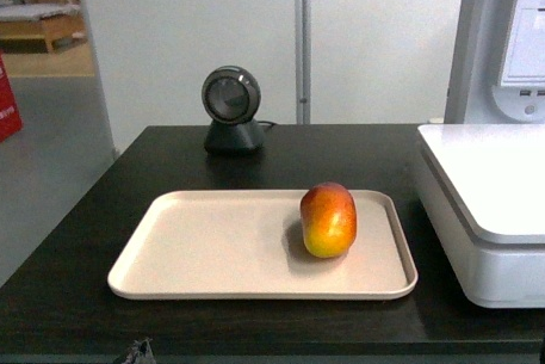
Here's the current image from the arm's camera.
The Euclidean distance from the gripper fingertips to the tray at (x=208, y=253) is forty-four centimetres.
The mango at (x=328, y=218) lies ahead of the gripper tips, along the gripper axis, by thirty-six centimetres.
